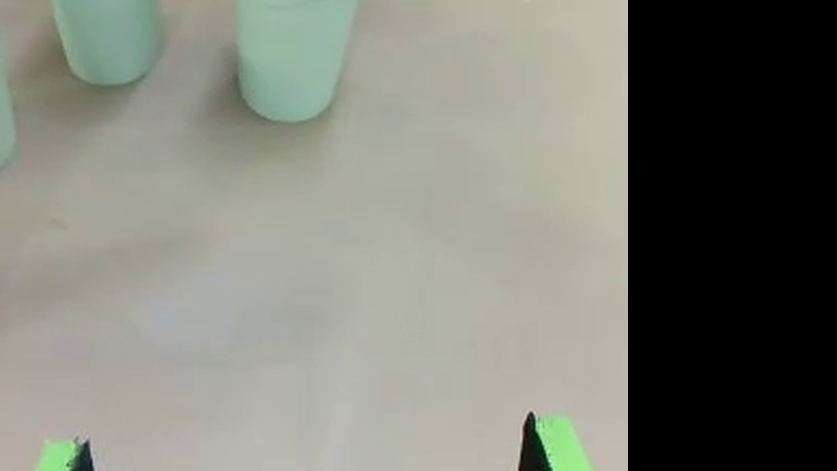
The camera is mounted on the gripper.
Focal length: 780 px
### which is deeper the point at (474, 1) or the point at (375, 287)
The point at (474, 1)

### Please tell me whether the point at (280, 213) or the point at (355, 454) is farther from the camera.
The point at (280, 213)

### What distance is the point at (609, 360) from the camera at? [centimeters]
45.5 centimetres

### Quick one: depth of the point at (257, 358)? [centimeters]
43.2 centimetres

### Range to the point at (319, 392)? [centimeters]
42.5 centimetres

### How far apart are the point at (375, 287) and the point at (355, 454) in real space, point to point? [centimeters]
10.5 centimetres

